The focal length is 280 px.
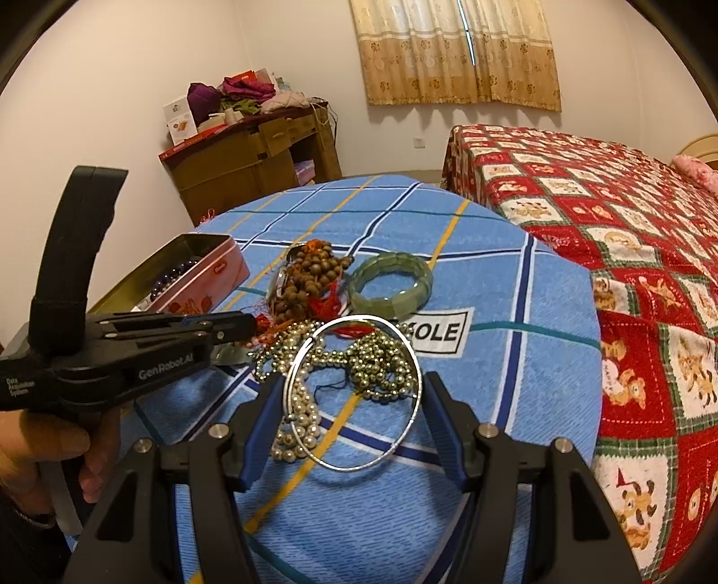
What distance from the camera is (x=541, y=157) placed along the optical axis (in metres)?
0.45

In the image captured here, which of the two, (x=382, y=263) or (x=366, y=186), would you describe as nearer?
(x=382, y=263)

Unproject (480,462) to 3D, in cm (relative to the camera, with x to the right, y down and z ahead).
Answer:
(3.7, 4.4, 6.3)

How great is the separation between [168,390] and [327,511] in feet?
0.51

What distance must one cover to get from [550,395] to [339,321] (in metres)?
0.11

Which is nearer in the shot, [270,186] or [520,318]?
[520,318]

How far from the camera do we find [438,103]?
154.8 centimetres

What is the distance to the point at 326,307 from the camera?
186 millimetres

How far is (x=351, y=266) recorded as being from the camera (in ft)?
0.79

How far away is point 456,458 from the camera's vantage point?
6.6 cm

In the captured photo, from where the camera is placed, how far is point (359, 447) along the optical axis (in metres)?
0.12

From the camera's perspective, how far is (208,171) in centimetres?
110.9

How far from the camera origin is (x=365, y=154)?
199.2 centimetres

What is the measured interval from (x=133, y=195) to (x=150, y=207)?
0.427 ft

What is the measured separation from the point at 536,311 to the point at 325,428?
135 millimetres

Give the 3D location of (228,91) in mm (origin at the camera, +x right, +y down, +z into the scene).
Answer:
(-678, -1193, 1065)

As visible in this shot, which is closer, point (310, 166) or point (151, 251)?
point (151, 251)

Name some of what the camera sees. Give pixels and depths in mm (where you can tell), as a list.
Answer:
- rough blue checked cloth (516, 382): 113 mm
- thin polished silver metal bangle (355, 391)
